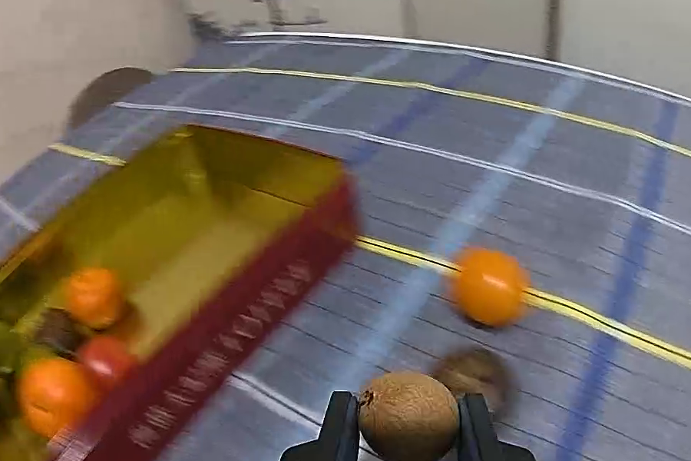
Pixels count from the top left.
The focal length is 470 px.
### how wide the orange near (491, 282) is? Use inches.
Around 1.3 inches.

### how far apart the orange near (491, 282) and the brown kiwi-like fruit near (474, 369)
Use inches.
Around 1.8 inches.

### depth of the brown kiwi-like fruit near (474, 369)
Use inches.
Around 7.1 inches.

